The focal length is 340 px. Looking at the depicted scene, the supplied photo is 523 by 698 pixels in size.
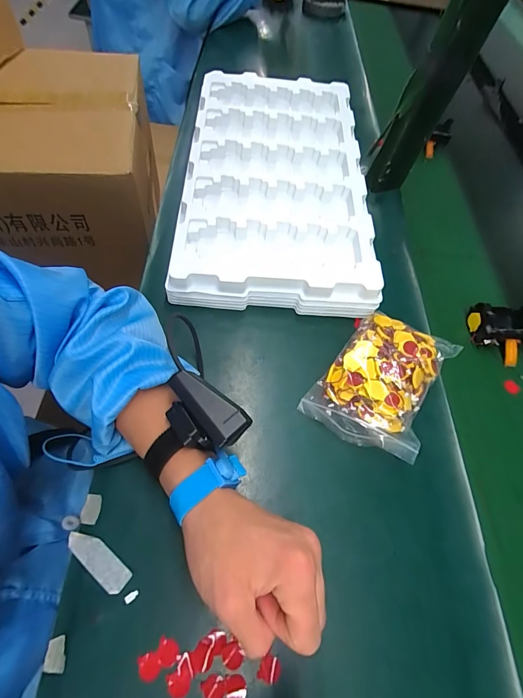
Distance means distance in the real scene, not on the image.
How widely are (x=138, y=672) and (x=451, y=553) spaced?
0.273 metres

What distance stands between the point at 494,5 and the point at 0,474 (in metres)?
0.613

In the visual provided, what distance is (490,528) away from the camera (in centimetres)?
38.1

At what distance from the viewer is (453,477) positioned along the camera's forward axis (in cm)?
35.0

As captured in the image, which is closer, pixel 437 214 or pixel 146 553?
pixel 146 553

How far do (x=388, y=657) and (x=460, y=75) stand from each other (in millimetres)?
571

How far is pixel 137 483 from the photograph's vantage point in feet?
1.023

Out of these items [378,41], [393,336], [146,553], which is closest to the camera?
[146,553]

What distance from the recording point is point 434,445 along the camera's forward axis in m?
0.361

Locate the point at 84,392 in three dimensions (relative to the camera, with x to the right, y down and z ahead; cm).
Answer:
(-15.6, 3.7, 29.4)

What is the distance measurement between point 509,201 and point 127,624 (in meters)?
1.152

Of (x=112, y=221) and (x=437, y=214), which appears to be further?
(x=437, y=214)

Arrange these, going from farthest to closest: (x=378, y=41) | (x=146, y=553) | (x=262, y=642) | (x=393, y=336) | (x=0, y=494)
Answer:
(x=378, y=41), (x=393, y=336), (x=146, y=553), (x=0, y=494), (x=262, y=642)

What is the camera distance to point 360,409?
337mm

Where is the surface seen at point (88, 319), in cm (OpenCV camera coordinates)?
(-15.8, -2.8, 30.3)

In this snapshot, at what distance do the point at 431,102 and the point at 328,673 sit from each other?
22.66 inches

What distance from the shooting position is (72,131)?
491 mm

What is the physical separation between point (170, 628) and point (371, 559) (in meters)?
0.176

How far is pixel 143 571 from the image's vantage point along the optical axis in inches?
11.24

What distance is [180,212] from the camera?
1.401 feet

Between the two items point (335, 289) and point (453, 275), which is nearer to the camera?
point (335, 289)

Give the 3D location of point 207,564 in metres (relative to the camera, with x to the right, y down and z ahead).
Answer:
(-0.035, 0.138, 0.222)

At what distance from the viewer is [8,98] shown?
46.7 cm
